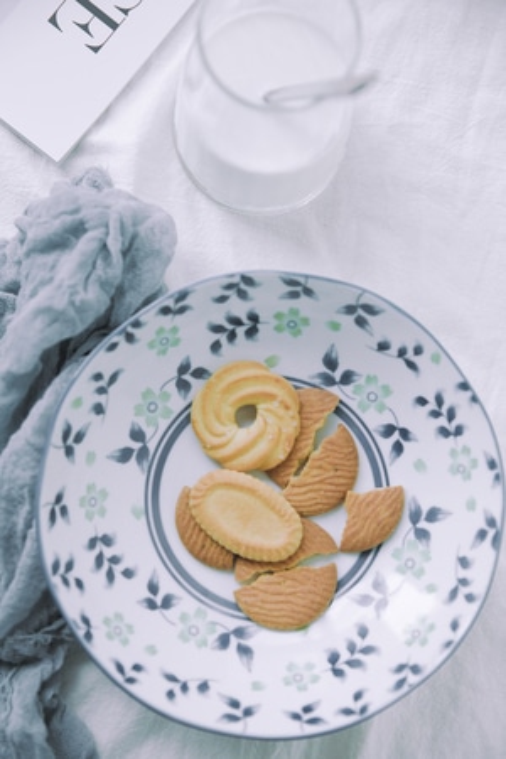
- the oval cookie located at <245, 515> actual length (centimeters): 5.3
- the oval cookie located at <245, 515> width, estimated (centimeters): 3.2
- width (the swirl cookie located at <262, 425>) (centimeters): 4.7
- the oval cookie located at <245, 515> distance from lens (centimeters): 82.3
